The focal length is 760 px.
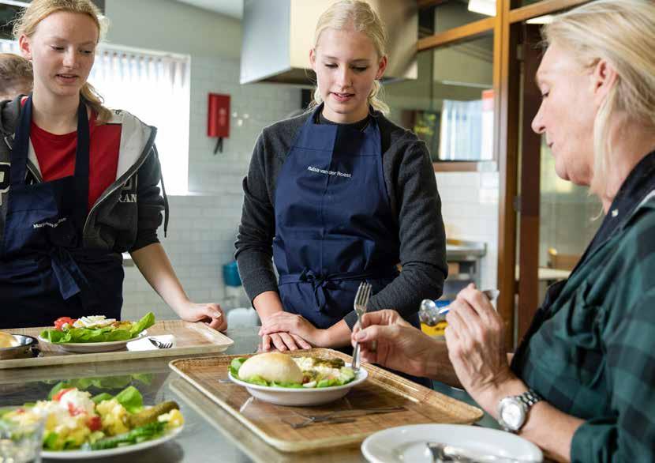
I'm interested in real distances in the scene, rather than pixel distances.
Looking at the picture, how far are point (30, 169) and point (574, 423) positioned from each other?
5.57 ft

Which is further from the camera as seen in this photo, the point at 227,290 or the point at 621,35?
the point at 227,290

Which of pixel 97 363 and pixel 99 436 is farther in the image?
pixel 97 363

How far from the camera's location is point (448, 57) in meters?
6.18

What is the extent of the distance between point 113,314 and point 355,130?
0.95 metres

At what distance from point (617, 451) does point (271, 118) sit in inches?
285

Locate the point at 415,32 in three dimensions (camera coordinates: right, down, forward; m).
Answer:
(0.70, -1.58, 6.06)

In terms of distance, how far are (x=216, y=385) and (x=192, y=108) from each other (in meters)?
6.39

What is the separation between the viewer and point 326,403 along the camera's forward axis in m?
1.42

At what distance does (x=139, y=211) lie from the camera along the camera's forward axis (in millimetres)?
2443

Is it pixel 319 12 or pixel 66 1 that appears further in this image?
pixel 319 12

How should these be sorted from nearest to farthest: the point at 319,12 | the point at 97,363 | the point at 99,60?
the point at 97,363
the point at 319,12
the point at 99,60

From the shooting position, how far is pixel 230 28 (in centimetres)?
784

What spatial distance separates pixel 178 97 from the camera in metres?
7.70

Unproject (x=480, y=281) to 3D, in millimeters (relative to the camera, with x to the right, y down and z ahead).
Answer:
(1121, 368, 5578)

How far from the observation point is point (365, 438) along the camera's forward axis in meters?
1.22

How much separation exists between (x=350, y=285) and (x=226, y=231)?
223 inches

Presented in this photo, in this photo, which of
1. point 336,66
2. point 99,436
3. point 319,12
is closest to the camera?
point 99,436

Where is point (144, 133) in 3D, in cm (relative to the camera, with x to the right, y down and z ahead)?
(-58, -31, 239)

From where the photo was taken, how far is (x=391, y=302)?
6.73 feet

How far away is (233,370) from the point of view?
5.00 ft

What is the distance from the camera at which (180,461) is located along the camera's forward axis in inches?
44.1

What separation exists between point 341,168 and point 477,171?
3686 mm
